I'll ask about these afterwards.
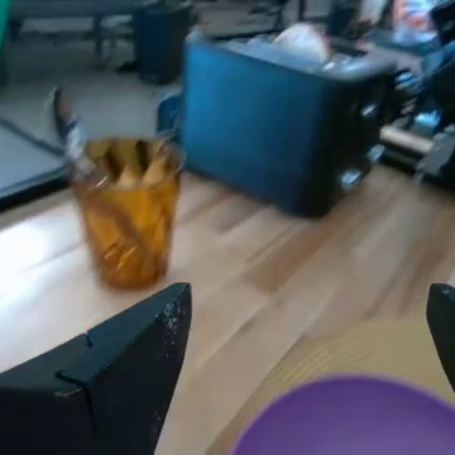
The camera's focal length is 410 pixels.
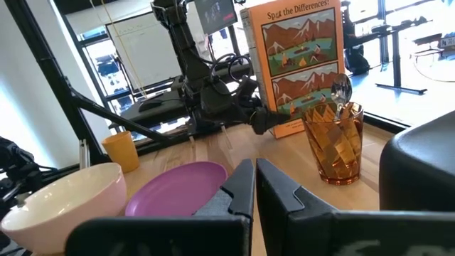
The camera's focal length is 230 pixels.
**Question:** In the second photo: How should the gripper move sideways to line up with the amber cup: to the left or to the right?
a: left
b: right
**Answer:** b: right

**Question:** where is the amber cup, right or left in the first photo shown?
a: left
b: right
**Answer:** a: left

